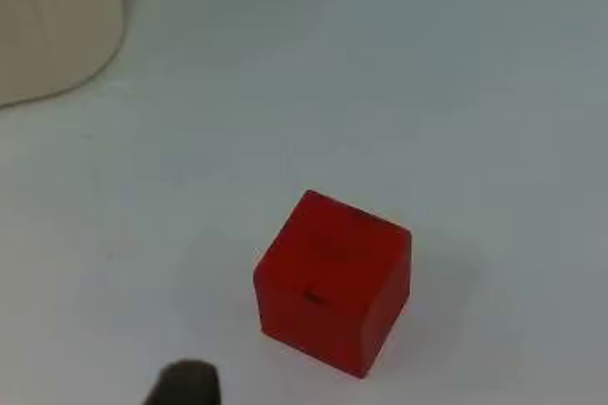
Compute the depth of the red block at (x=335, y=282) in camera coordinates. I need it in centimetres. I'd say 39.8 cm.
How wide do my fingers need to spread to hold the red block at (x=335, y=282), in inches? Close to 2.6 in.
